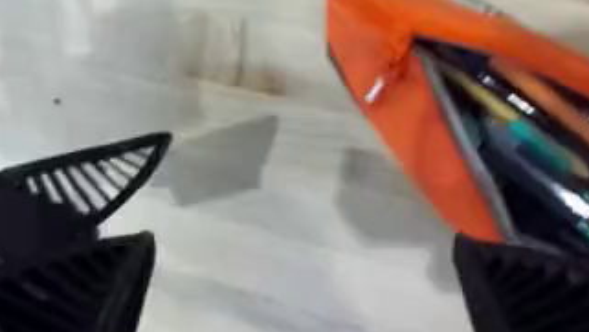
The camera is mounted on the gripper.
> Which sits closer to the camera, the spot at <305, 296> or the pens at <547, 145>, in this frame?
Pretty sure it's the pens at <547, 145>.
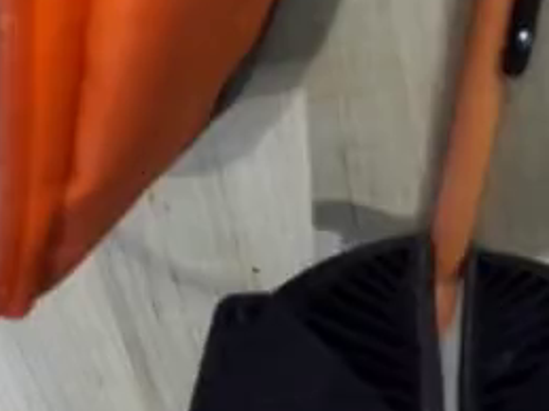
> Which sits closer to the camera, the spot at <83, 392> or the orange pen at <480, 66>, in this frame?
Pretty sure it's the orange pen at <480, 66>.
